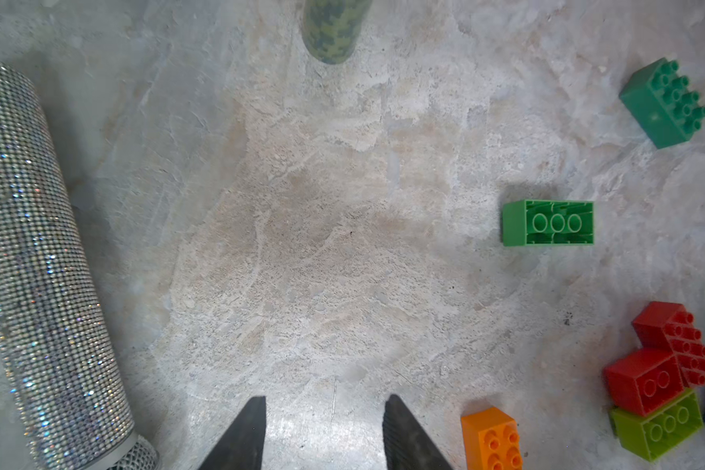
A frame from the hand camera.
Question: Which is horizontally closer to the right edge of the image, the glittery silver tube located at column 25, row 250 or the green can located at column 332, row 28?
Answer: The green can

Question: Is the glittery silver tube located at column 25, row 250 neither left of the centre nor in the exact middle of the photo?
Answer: No

